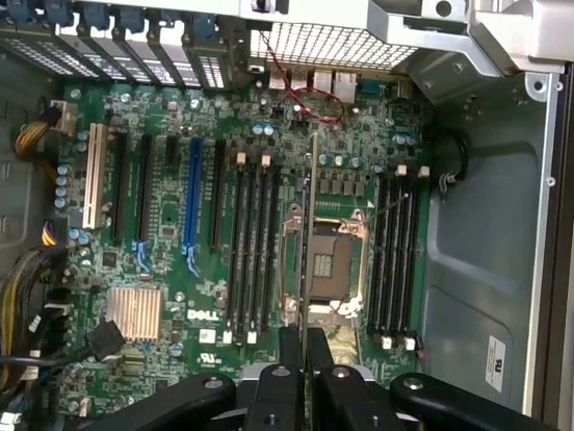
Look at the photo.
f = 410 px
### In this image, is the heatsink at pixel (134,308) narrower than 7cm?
Yes

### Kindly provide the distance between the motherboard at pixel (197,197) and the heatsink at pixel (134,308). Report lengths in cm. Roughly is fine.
11cm

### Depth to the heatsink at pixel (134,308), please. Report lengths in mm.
342mm

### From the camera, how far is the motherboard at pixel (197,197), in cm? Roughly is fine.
34cm

